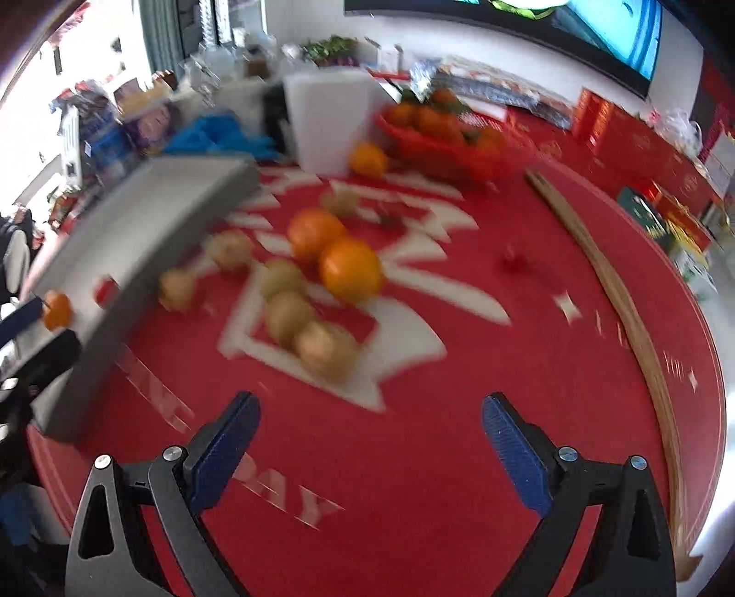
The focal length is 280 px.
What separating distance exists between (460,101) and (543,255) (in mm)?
175

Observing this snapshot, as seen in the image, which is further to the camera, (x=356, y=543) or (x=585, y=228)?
(x=585, y=228)

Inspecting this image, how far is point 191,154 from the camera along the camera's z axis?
0.234m

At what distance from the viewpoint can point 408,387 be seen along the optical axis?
14.1 cm

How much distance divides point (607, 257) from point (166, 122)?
21.37 inches

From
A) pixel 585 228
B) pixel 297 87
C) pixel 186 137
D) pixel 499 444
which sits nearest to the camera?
pixel 499 444

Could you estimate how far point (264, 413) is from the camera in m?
0.132

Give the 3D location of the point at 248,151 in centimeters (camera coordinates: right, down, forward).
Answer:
(-13.1, -17.6, 25.0)

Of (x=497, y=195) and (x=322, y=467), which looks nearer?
(x=322, y=467)

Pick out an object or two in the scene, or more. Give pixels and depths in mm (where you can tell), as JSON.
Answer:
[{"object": "long wooden stick", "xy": [630, 317]}, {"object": "orange", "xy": [58, 310]}, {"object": "small tomato", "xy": [517, 262], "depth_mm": 179}, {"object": "paper towel roll", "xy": [331, 122], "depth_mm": 206}]

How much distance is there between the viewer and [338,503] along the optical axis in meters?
0.109

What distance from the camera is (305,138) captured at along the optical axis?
8.76 inches

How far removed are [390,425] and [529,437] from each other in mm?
71

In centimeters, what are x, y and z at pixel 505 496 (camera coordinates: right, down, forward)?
(6.7, 9.1, 10.8)

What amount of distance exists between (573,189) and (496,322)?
0.276 meters

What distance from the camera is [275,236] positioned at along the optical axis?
0.202m

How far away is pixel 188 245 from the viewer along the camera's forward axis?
0.184 meters

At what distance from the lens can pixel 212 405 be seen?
132 millimetres
